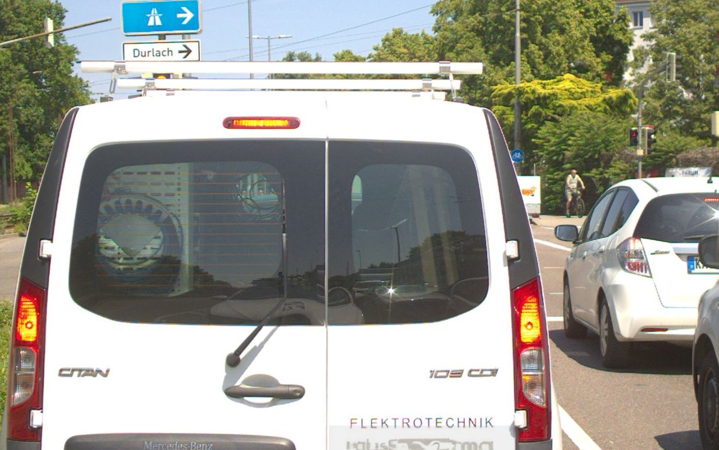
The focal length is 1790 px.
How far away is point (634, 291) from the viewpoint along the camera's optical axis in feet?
45.2

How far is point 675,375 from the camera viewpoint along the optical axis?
13975 mm

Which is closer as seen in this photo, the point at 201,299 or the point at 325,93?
the point at 201,299

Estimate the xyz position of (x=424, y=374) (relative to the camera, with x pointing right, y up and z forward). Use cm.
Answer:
(19, -44, 527)

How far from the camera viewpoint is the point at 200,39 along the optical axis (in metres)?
29.3

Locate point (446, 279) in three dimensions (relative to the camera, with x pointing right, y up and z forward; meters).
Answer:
(0.29, -0.18, 6.01)

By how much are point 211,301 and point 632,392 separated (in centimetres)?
724

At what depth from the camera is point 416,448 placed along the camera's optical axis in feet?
17.4

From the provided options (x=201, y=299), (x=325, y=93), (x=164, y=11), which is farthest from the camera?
(x=164, y=11)

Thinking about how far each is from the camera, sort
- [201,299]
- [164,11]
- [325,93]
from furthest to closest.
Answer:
[164,11] > [325,93] > [201,299]

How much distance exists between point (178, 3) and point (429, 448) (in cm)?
2229

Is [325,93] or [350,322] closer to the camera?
[350,322]

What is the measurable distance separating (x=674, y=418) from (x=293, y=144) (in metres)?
6.35

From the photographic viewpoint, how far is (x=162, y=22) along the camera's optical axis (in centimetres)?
2706

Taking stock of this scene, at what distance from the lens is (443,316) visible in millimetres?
5265

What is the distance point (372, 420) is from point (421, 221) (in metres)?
0.86

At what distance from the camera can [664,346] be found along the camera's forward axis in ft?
45.7

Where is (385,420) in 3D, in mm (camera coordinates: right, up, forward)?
(77, -569, 5247)

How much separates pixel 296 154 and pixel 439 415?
2.86 feet

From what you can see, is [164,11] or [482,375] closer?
[482,375]

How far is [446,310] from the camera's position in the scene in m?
5.54

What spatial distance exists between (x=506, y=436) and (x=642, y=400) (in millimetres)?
7353

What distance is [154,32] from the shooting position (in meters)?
27.1
